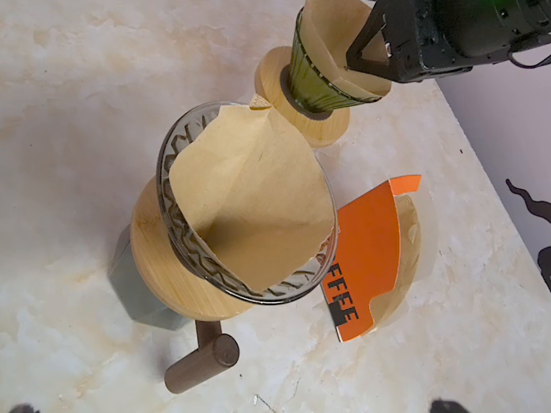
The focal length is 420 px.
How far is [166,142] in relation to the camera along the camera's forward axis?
0.666ft

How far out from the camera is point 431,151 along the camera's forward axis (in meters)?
0.651

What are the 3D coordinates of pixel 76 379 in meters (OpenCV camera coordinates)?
(-0.142, 0.114, 0.284)

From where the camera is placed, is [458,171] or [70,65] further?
[458,171]

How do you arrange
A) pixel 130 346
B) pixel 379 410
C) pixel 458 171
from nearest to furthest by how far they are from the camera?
pixel 130 346, pixel 379 410, pixel 458 171

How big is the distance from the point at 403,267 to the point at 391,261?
23 mm

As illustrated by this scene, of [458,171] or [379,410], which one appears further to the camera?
[458,171]

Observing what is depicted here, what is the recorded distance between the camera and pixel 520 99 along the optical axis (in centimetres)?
72.9

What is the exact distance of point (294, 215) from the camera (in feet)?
0.831

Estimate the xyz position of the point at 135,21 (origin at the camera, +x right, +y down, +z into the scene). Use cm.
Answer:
(-15.5, -19.1, 43.8)

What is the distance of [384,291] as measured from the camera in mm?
381

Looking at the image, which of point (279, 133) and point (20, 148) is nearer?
point (279, 133)

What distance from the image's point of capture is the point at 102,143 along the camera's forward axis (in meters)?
0.363

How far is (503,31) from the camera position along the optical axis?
25.6cm

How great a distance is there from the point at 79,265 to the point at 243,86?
0.275 m

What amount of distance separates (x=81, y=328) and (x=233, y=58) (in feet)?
1.107

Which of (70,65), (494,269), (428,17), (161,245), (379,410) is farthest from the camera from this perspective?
(494,269)

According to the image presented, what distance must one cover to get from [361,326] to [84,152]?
0.968 ft

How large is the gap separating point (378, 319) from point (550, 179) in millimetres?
477

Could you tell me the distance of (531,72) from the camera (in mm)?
709

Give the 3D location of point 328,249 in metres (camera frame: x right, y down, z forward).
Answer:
(0.028, 0.022, 0.231)

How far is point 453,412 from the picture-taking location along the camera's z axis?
92 millimetres

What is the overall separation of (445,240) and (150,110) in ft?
1.354
